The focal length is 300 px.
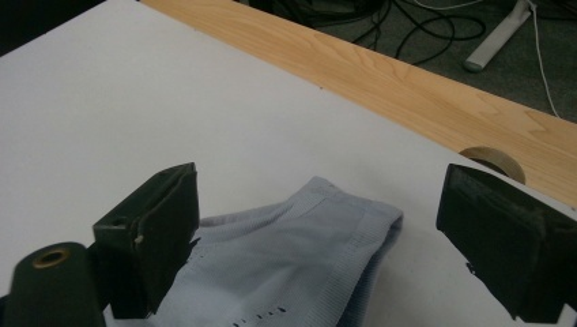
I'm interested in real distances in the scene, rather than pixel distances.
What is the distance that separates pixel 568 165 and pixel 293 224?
0.218m

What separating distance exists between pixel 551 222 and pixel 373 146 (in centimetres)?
17.9

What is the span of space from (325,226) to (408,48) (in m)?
1.318

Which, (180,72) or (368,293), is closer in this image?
(368,293)

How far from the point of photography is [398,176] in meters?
0.219

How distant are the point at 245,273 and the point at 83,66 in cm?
34.4

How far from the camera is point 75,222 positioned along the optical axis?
0.753ft

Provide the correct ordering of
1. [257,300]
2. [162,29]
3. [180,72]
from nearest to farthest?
[257,300], [180,72], [162,29]

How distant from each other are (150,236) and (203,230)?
142 millimetres

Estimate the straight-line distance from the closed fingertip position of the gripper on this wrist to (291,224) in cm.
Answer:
8.9

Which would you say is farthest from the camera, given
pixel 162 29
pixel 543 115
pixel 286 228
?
pixel 162 29

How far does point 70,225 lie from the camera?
0.752 feet

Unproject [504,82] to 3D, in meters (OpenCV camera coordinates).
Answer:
(0.812, -0.303, 1.102)

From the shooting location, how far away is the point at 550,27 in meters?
1.244

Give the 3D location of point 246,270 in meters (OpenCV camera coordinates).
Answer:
(-0.025, 0.065, 0.178)

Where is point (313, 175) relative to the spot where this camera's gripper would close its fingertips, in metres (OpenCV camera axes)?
(0.011, 0.003, 0.115)

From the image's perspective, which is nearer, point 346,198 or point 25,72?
point 346,198

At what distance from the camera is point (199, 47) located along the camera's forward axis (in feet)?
1.152

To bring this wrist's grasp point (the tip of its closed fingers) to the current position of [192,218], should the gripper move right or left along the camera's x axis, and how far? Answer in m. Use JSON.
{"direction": "left", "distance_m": 0.037}

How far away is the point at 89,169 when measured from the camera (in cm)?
26.0

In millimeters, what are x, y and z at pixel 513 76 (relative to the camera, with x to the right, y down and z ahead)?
(854, -326, 1110)

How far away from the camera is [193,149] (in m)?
0.259

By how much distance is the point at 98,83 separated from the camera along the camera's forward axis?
33.5 cm

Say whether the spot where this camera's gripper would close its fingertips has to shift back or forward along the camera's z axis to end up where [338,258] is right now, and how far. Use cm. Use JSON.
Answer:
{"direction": "forward", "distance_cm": 6.4}

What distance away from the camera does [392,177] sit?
218mm

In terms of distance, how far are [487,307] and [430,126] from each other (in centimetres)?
15.3

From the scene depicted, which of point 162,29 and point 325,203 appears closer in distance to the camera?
point 325,203
